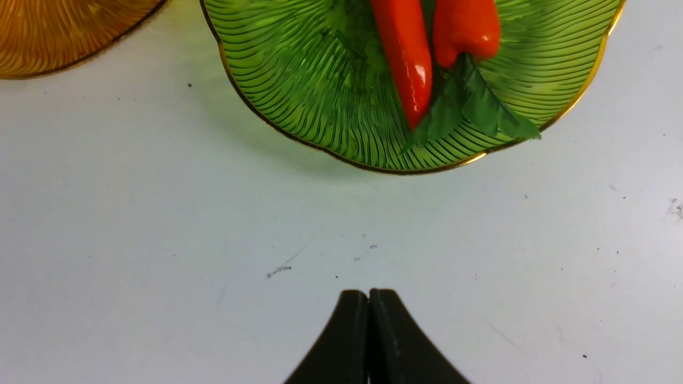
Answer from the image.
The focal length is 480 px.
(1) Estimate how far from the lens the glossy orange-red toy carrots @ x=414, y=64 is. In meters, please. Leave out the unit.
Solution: 0.291
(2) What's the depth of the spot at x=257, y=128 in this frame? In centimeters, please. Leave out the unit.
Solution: 32.2
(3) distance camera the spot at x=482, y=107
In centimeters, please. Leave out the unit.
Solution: 27.4
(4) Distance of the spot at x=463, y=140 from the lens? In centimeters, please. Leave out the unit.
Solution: 28.7
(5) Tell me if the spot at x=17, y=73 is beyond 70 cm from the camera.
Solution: No.
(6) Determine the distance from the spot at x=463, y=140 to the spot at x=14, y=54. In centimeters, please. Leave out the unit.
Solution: 29.4
